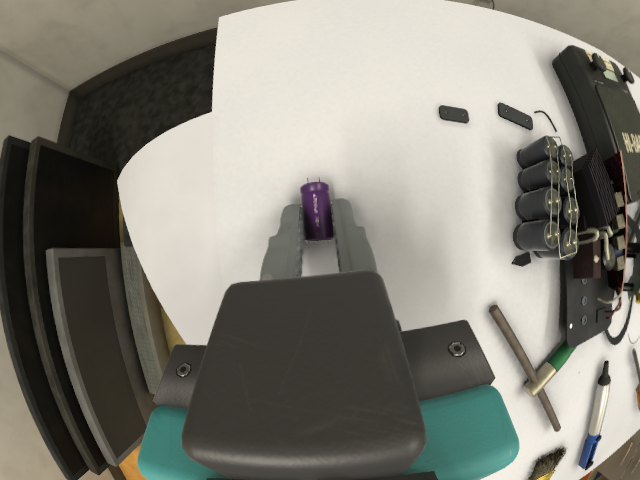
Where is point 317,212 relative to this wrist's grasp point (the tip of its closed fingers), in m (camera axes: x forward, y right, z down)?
(-0.012, 0.000, 0.001)

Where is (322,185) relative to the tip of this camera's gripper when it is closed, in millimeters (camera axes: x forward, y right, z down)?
(-10, 3, -16)

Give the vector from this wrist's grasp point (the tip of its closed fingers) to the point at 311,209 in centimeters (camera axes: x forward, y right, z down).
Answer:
(-1.1, -0.3, -0.1)

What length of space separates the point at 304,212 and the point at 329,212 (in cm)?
1.5

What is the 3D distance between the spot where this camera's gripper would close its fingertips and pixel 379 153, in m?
0.060

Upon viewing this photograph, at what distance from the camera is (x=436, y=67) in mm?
173

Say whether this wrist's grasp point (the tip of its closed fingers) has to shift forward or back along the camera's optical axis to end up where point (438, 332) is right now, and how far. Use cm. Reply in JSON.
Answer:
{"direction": "back", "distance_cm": 10.8}

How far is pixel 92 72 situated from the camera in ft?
2.859

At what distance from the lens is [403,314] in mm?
170

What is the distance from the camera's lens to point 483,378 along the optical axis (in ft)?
0.152

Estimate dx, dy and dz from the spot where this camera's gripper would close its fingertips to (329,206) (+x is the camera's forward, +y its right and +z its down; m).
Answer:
(-0.008, 0.007, -0.003)

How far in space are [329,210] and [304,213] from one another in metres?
0.015

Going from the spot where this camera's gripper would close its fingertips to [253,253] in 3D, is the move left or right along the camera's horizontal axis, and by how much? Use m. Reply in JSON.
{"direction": "left", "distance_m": 0.042}

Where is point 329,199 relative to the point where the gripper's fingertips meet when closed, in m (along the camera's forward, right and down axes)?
(-0.006, 0.007, -0.008)

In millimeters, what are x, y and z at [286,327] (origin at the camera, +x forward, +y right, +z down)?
(40, -5, 14)

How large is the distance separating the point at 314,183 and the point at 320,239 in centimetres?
3.3

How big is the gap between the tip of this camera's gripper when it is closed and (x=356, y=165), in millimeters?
42

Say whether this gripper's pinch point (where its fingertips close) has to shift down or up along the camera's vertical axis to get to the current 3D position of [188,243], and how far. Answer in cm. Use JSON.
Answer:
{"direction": "down", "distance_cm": 1.9}

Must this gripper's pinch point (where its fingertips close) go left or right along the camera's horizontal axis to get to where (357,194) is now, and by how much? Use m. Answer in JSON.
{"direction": "right", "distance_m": 0.026}

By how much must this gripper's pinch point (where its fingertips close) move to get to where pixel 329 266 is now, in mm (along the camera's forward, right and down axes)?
(5, 8, 33)
